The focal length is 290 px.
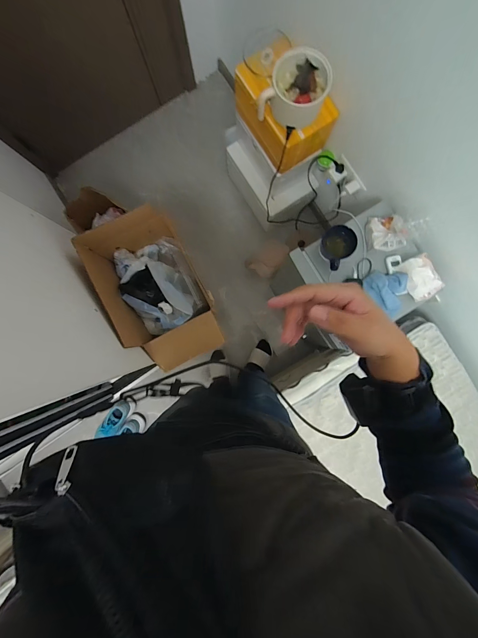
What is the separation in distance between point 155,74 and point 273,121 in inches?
38.87

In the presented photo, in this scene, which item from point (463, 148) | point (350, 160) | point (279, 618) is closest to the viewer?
point (279, 618)

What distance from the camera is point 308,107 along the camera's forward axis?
0.91 m

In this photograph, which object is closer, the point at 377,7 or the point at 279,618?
the point at 279,618

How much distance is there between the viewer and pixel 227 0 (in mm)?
1469

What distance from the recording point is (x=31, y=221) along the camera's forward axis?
801 mm

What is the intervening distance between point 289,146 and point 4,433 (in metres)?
1.12

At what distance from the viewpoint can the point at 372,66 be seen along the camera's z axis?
3.033 ft

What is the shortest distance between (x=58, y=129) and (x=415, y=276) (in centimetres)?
182.9

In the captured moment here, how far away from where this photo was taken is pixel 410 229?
823mm

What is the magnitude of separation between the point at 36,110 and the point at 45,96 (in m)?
0.08

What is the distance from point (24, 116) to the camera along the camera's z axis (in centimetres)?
138.2

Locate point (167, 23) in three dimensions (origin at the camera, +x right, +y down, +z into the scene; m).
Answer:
(-0.328, -1.354, 1.320)

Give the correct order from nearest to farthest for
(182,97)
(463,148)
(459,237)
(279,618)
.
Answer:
(279,618)
(463,148)
(459,237)
(182,97)

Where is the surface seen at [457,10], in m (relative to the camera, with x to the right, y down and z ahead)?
(0.549, -0.775, 0.724)

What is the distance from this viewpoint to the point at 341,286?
315 millimetres

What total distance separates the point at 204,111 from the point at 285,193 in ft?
2.80

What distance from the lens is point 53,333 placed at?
802 mm

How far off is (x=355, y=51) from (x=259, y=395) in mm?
1123

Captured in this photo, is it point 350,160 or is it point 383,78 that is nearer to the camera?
point 383,78

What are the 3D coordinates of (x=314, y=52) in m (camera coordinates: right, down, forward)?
(0.228, -0.802, 0.868)

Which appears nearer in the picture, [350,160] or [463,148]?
[463,148]

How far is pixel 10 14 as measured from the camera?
3.779ft
